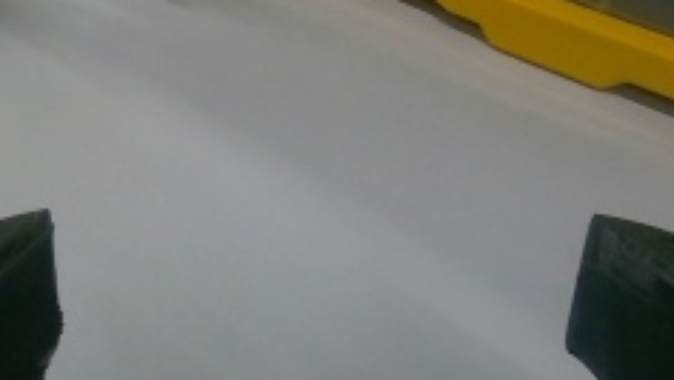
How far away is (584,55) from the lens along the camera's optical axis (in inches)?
10.57

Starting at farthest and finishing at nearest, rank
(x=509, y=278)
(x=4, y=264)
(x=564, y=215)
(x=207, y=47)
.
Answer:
(x=207, y=47)
(x=564, y=215)
(x=509, y=278)
(x=4, y=264)

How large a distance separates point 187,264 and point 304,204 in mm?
46

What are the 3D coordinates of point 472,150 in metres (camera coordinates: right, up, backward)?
(0.049, 0.015, -0.239)

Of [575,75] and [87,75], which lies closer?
[87,75]

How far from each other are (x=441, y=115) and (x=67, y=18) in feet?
0.57

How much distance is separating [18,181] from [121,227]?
44mm

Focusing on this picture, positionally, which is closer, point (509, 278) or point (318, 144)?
point (509, 278)

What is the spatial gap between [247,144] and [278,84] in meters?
0.04

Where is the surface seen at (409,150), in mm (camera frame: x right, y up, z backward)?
(26, 15, -236)

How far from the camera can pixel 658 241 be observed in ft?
0.28

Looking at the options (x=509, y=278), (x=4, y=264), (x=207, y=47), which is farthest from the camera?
(x=207, y=47)

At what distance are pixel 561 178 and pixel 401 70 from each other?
0.08m

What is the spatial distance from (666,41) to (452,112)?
86 mm

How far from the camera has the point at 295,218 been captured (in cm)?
20.6

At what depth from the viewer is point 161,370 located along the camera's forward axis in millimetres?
162

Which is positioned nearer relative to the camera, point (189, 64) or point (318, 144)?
point (318, 144)

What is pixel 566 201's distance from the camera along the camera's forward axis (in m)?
0.23

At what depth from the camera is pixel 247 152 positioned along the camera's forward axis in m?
0.23

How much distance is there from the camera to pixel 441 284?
0.19 metres

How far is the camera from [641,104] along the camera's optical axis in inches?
10.66

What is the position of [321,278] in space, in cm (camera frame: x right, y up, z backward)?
(-0.5, -2.7, -19.0)

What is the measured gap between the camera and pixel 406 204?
0.709ft
